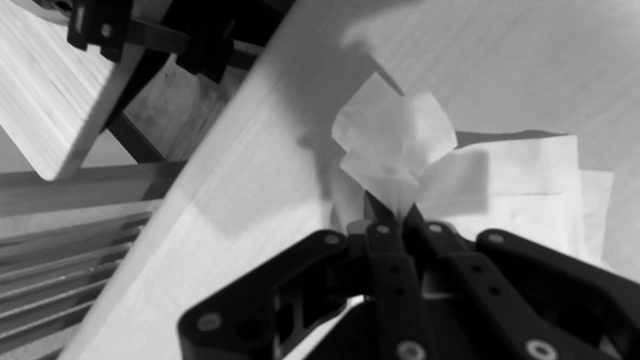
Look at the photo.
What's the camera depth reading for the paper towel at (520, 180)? approximately 177 millimetres
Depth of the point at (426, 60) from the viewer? approximately 188 millimetres
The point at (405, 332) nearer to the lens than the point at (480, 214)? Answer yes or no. yes
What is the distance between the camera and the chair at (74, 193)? approximately 408 millimetres
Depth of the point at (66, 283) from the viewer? approximately 566 millimetres
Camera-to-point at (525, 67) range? approximately 171 millimetres
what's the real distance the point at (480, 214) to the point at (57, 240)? approximately 530 millimetres
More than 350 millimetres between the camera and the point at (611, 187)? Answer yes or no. no
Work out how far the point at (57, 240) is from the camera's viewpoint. approximately 487 millimetres
